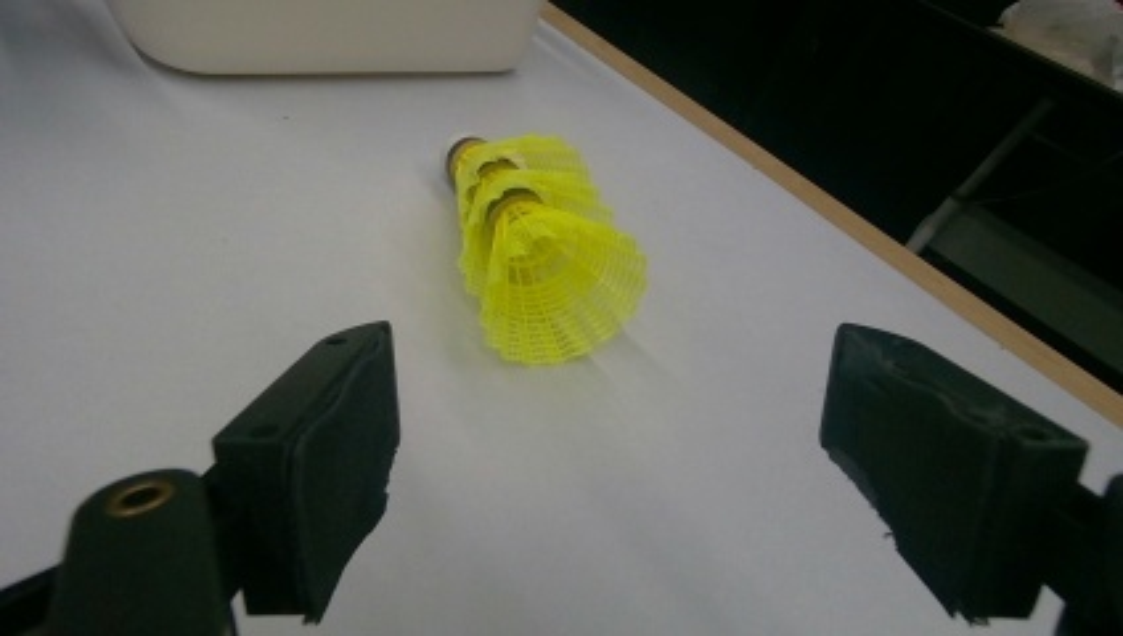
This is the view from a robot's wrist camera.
1. Measured side to side, is the yellow shuttlecock at (552, 266) larger than 2 inches?
A. Yes
B. No
A
2. Let me know the length of the yellow shuttlecock at (552, 266).
A. 1.9 inches
B. 3.8 inches
B
